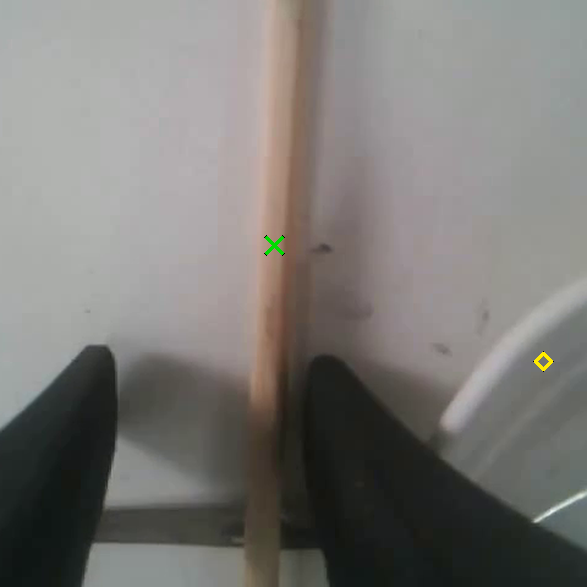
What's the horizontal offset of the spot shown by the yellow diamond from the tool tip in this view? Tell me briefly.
Estimate: 6.3 centimeters right.
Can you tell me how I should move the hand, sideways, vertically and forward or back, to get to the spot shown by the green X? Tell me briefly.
Go 1.2 centimeters right, 3.4 centimeters up and 1.1 centimeters forward.
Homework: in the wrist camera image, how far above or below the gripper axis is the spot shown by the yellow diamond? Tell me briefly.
Go 1.5 centimeters up.
